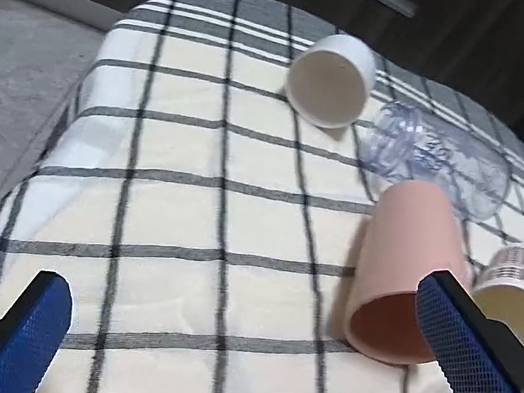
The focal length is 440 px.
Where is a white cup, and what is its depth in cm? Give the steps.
Location: (331, 88)
Endpoints: (293, 61), (369, 98)
Size in pixels = √((369 − 293)² + (98 − 61)²) = 85 px
Actual size ≈ 6.7 cm
Depth = focal length × actual size / size in pixels = 440 × 6.7 / 85 = 34.7 cm
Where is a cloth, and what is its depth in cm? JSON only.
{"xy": [177, 239], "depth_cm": 24.3}
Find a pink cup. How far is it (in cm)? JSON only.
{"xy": [403, 275], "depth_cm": 20.8}
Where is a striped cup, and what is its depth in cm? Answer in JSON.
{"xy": [515, 289], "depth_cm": 23.3}
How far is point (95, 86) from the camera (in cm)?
29.9
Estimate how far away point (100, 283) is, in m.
0.21
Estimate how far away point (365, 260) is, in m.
0.24
